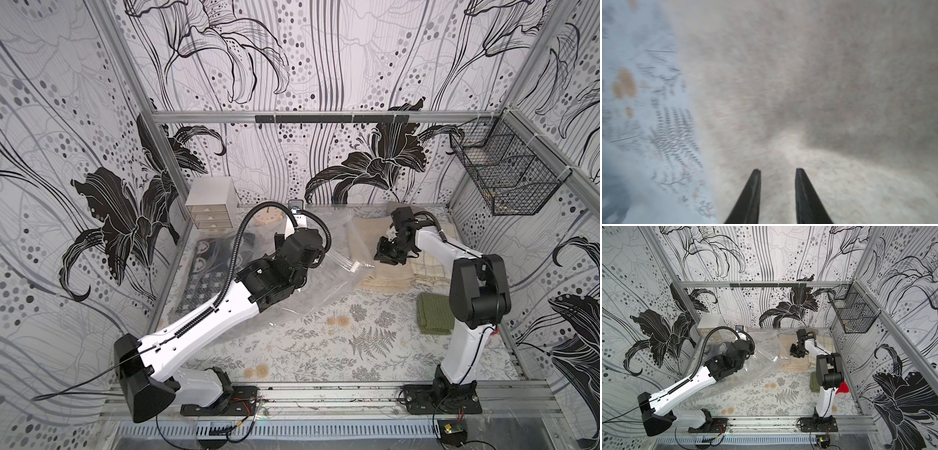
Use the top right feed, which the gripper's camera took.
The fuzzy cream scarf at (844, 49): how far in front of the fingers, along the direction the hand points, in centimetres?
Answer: That'd be 2.5 centimetres.
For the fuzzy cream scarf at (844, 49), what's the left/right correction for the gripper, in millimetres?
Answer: 37 millimetres to the right, approximately.
